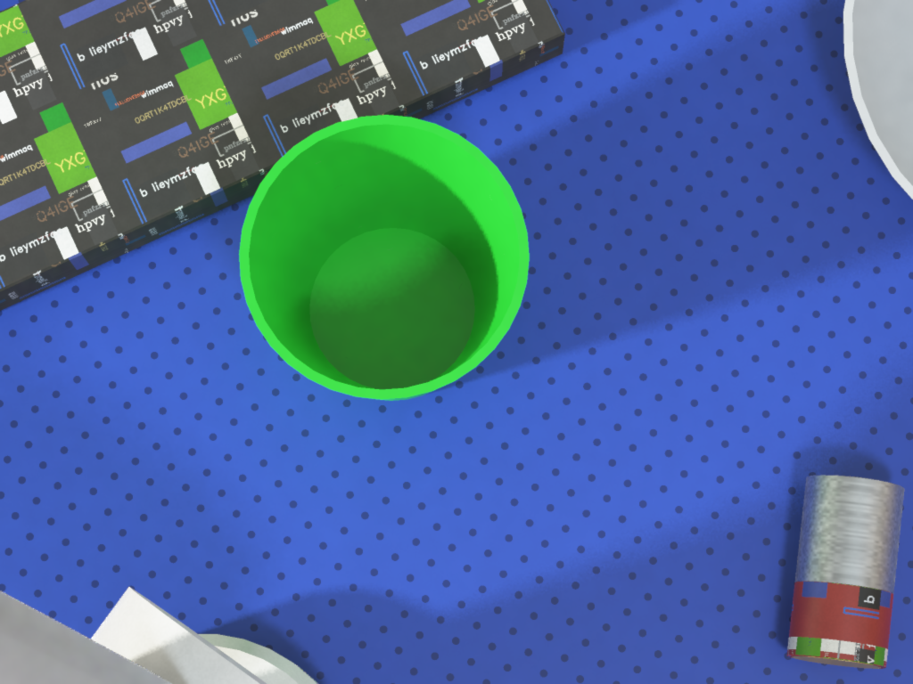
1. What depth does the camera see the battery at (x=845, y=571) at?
867 mm
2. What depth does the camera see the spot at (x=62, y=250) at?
892 mm
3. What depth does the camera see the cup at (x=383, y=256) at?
914 mm
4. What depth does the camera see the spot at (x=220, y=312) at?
915 mm
